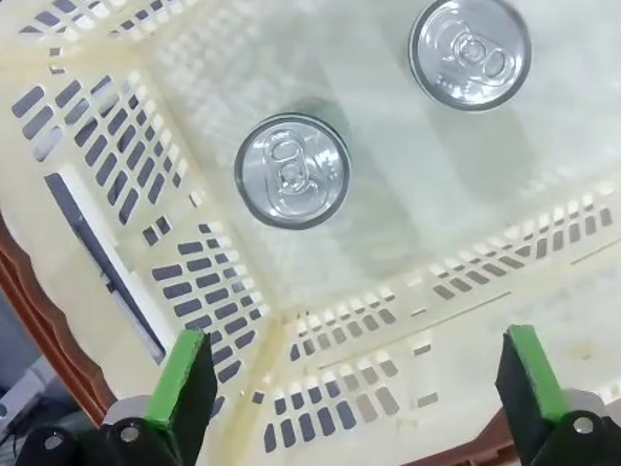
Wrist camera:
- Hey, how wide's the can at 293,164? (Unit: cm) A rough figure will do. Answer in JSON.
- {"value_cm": 5}
